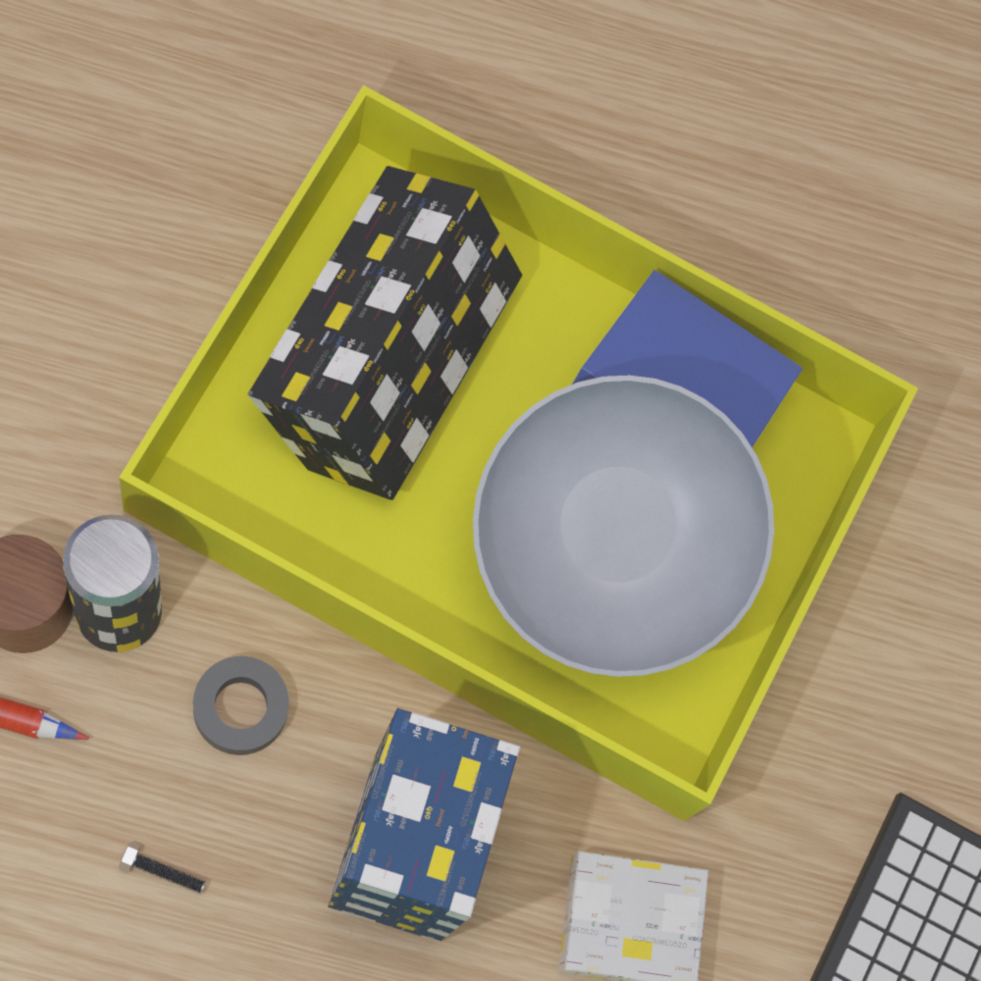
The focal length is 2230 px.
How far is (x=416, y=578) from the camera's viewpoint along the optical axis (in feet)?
4.618

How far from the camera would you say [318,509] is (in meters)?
1.412

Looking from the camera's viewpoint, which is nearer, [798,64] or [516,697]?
[516,697]

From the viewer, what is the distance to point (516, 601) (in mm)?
1337

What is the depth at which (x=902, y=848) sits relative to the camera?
1.384m

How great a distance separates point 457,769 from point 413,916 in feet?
0.349

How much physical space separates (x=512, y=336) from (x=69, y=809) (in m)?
0.413

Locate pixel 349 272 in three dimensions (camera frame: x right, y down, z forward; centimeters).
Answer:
(-8.6, -13.3, 136.1)

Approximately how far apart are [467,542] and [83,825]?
294 mm

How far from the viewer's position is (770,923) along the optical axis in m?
1.378

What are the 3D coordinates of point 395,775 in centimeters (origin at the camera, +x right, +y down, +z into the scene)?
(-5.1, 15.4, 121.1)

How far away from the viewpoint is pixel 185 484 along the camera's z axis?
1.406 meters

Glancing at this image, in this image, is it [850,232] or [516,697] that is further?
[850,232]

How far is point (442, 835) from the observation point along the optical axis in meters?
1.205

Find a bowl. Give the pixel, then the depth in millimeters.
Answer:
(623, 526), 1366 millimeters

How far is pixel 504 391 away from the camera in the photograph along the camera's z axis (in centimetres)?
144.9

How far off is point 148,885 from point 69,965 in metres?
0.065
